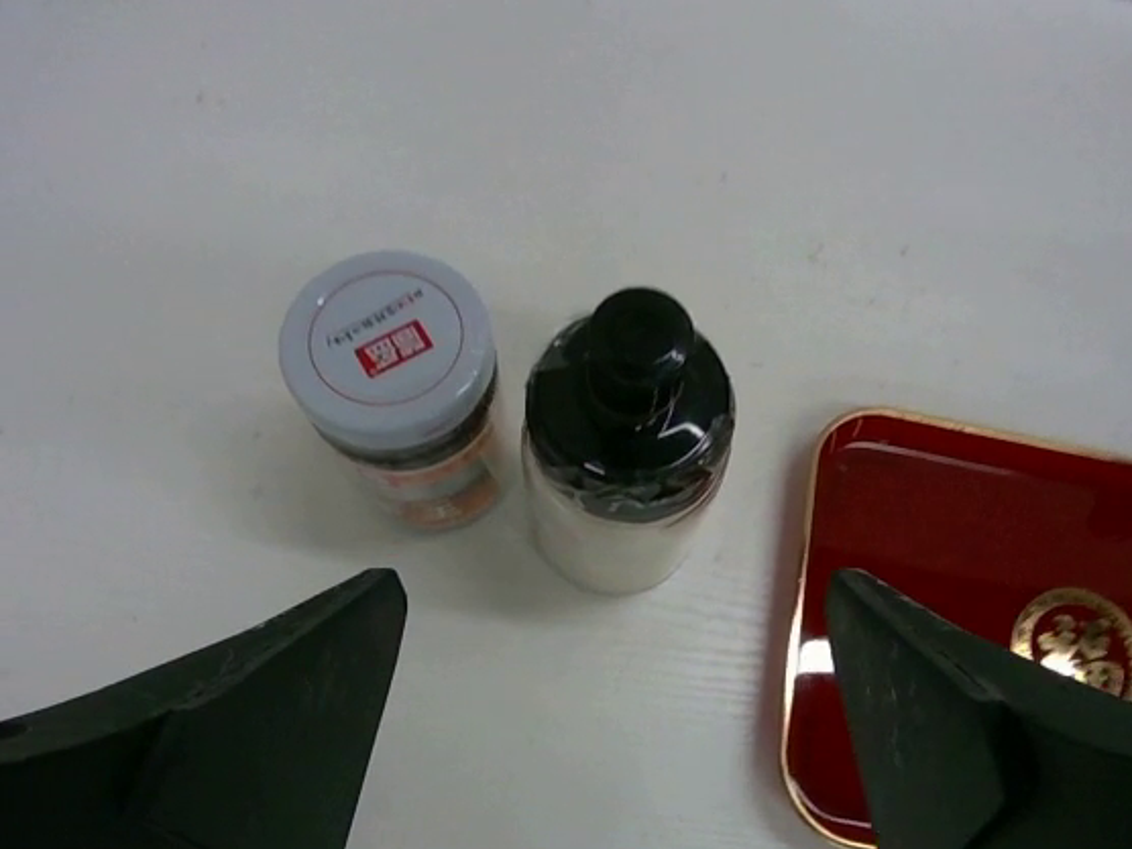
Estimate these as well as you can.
What's the minimum gripper opening that fits around the white-lidded jar at (x=387, y=336), in inches? Just the number. -> 2.2
Which is nearest the camera out of the short black-capped bottle at (x=632, y=391) and the white-lidded jar at (x=387, y=336)? -> short black-capped bottle
